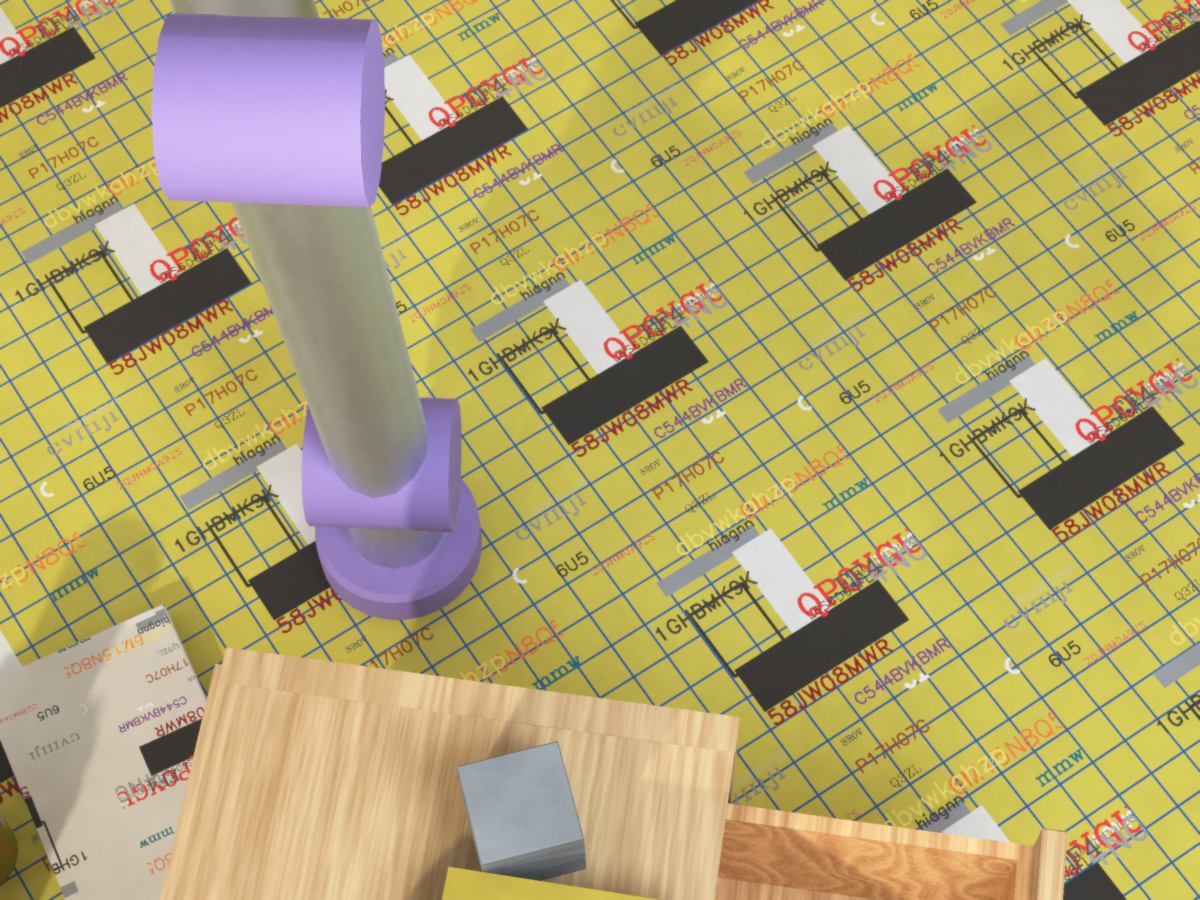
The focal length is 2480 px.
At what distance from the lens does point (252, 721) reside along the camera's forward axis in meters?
1.185

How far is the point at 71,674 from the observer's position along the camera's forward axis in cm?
150.6

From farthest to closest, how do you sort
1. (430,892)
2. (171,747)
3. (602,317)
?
(602,317), (171,747), (430,892)

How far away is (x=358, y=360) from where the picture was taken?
4.022 ft

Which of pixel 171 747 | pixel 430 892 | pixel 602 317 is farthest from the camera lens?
pixel 602 317

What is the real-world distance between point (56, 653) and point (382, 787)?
16.27 inches

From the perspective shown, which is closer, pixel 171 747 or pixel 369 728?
pixel 369 728

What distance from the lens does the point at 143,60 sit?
172.9 cm

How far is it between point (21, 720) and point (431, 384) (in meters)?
0.336

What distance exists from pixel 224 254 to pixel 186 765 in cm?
36.5

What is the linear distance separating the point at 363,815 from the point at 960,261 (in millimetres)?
666

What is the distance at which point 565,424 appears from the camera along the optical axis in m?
1.597

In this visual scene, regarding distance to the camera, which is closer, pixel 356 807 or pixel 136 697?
pixel 356 807

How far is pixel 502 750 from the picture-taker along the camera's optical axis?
117.7cm

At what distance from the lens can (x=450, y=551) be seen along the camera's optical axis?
152.0 cm

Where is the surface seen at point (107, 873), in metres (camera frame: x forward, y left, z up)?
(1.450, 0.288, -0.247)

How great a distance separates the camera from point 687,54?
1724mm

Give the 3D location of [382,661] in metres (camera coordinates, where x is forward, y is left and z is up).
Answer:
(1.526, 0.134, -0.130)

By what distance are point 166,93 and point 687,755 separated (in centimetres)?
40.1

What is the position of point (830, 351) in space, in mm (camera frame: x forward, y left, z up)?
(1618, -150, 64)

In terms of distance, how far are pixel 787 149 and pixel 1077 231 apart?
7.96 inches

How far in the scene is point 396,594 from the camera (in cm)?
150.8
